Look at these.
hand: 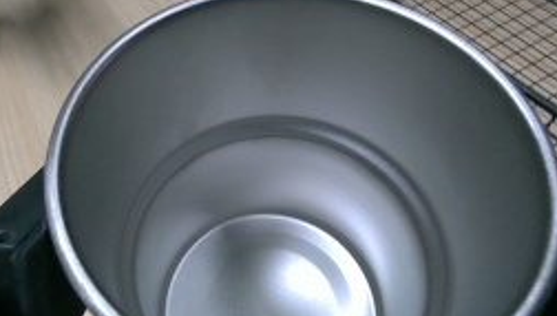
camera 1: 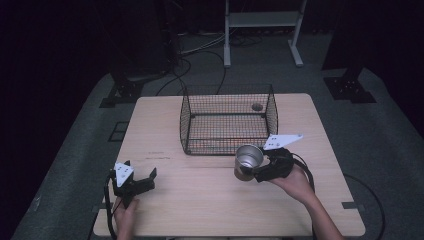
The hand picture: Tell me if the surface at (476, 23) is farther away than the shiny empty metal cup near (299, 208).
Yes

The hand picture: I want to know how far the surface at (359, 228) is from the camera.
About 115 mm

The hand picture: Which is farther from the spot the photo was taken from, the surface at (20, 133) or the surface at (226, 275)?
The surface at (20, 133)

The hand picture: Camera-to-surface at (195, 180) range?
About 109 mm

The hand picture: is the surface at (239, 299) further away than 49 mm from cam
Yes

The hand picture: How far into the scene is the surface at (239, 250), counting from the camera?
About 120 mm

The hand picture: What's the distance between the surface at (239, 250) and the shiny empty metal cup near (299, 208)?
About 18 mm

